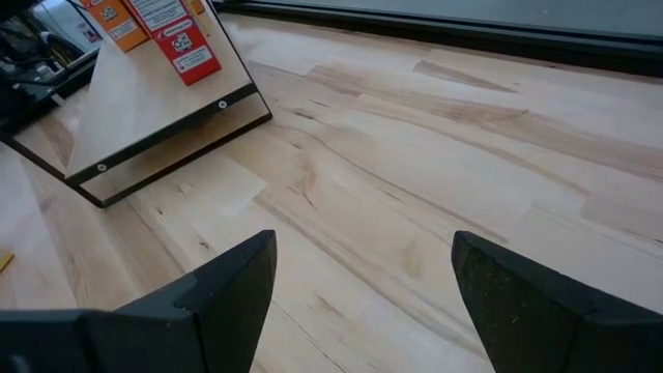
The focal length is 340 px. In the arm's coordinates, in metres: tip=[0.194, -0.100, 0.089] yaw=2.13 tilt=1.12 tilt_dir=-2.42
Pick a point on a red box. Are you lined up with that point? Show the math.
Red box: at (169, 22)
Where the gripper would land if lowered straight down: (418, 347)
Gap right in the picture ≈ -0.180 m
Gap up in the picture ≈ 0.279 m
Picture right, in the arm's axes = (cos(yaw), sin(yaw)) = (cos(2.13), sin(2.13)) = (-0.531, 0.848)
Picture up, in the arm's axes = (-sin(yaw), cos(yaw)) = (-0.848, -0.531)
Move = gap right * picture right + gap up * picture up = -0.180 * (-0.531, 0.848) + 0.279 * (-0.848, -0.531) = (-0.141, -0.301) m
New position = tip + move = (0.194, -0.100) + (-0.141, -0.301) = (0.053, -0.401) m
Distance to move = sqrt((-0.141)^2 + (-0.301)^2) = 0.332 m
Lined up (within 0.02 m)? 0.332 >= 0.02, so no
